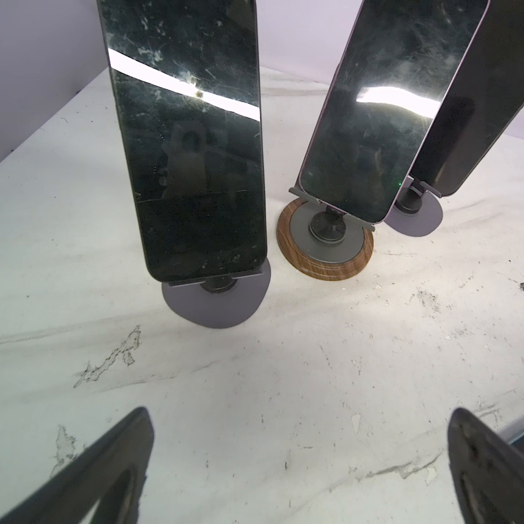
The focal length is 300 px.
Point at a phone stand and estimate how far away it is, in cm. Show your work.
Position in the image: (215, 302)
Opposite edges: (172, 310), (267, 288)
Size in the image = √((267 - 172)² + (310 - 288)²) = 98 px
Real size ≈ 7.4 cm
Distance = focal length · real size / size in the image = 300 · 7.4 / 98 = 22.7 cm
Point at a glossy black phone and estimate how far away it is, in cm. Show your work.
Position in the image: (411, 37)
Opposite edges: (338, 69), (435, 115)
Size in the image = √((435 - 338)² + (115 - 69)²) = 107 px
Real size ≈ 7.0 cm
Distance = focal length · real size / size in the image = 300 · 7.0 / 107 = 19.6 cm
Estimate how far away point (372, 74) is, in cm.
19.3
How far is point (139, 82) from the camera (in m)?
0.142
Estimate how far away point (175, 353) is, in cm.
20.9
